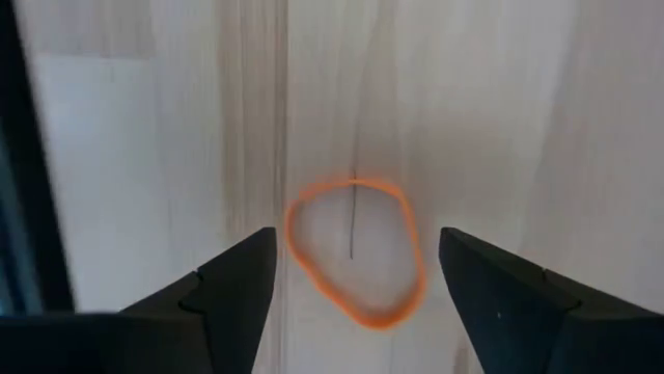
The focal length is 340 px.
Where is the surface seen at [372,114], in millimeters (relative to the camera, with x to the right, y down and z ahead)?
(15, -25, 118)

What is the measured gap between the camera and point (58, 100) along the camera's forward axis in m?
0.121

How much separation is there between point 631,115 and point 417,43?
0.079 meters

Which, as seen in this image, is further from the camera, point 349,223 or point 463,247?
point 349,223

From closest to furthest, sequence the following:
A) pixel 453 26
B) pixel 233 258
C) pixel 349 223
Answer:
pixel 233 258 < pixel 453 26 < pixel 349 223

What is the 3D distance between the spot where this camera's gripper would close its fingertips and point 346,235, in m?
0.023

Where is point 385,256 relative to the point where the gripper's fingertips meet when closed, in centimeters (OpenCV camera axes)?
(1.1, 0.9, 2.4)

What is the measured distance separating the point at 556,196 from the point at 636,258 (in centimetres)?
4.3

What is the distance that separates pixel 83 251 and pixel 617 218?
211mm

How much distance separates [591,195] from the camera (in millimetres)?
124

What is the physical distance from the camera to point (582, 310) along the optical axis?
6.1 centimetres

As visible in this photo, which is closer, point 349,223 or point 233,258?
point 233,258

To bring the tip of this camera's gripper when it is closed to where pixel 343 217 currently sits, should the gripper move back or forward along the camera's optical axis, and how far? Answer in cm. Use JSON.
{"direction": "forward", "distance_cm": 2.0}

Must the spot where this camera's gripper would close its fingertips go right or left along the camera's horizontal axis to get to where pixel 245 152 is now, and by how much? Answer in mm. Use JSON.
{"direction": "left", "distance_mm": 42}

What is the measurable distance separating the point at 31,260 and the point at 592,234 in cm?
22.3

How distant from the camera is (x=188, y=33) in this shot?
113mm

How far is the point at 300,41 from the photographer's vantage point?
11.2 centimetres

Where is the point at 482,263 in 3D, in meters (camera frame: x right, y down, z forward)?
(0.038, 0.019, 0.083)

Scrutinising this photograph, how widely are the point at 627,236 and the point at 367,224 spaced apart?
9.9 centimetres

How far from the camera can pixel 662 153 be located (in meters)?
0.119

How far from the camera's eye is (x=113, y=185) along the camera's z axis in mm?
129

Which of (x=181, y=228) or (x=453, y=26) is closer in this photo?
(x=453, y=26)

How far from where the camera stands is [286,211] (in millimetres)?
129

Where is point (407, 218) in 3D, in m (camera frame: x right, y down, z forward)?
(0.029, 0.013, 0.128)

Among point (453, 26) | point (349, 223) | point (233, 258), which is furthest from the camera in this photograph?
point (349, 223)

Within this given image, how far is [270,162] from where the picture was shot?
0.124 m

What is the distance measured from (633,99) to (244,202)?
0.465 ft
